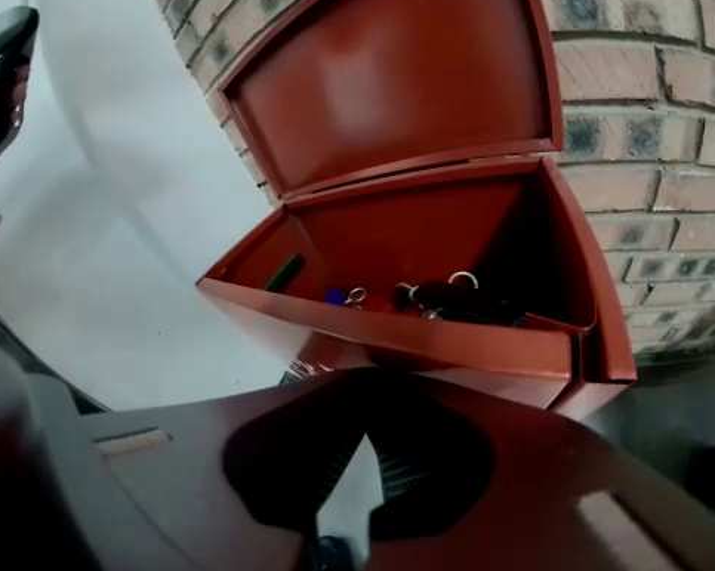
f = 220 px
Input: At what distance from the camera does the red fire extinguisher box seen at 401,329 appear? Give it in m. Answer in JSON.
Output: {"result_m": 0.089}
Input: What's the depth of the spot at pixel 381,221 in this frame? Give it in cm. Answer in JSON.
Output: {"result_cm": 28.4}
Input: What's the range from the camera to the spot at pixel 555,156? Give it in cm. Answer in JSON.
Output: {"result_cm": 13.2}
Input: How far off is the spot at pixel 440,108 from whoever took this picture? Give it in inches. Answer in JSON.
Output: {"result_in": 6.4}
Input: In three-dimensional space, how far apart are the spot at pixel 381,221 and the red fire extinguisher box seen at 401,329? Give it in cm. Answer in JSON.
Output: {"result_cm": 22.0}
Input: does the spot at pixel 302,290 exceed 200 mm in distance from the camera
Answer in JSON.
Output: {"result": true}
